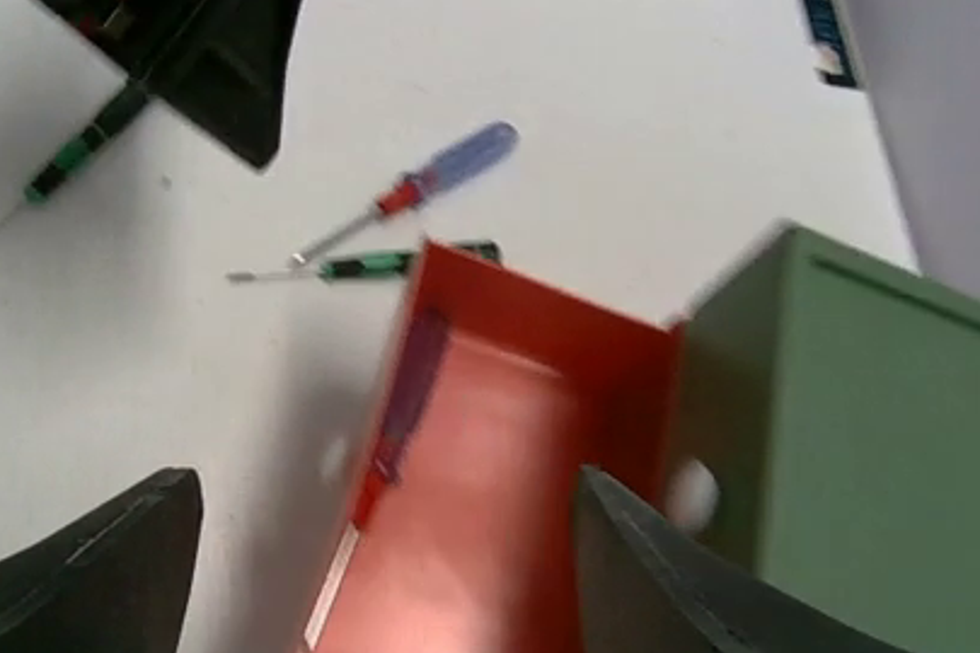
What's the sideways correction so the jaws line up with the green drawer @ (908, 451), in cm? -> Probably 15.6 centimetres to the right.
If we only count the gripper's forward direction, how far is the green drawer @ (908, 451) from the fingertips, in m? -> Roughly 0.089 metres.
